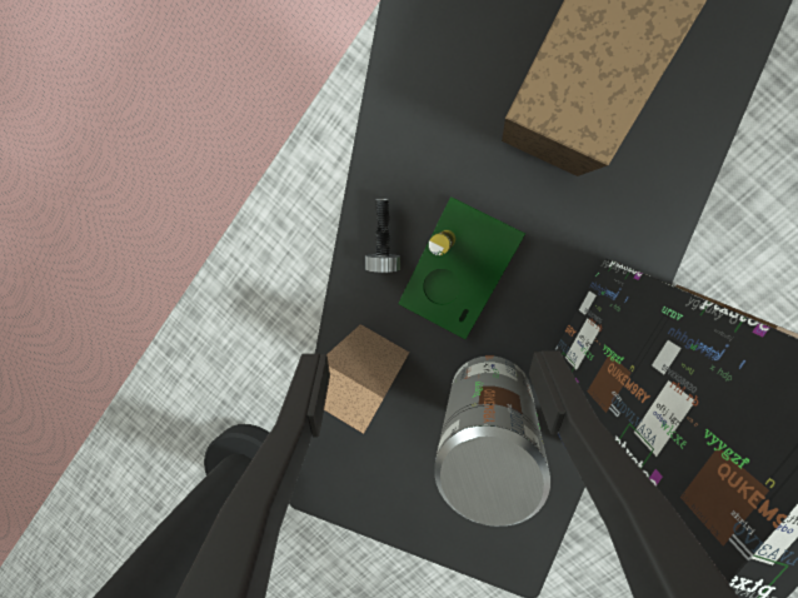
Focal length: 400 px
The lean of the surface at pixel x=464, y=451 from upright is 90°.
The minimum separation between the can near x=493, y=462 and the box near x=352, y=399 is 4.4 centimetres.
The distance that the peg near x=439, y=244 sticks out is 5.0 centimetres.
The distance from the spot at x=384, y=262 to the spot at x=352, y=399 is 10.8 centimetres.
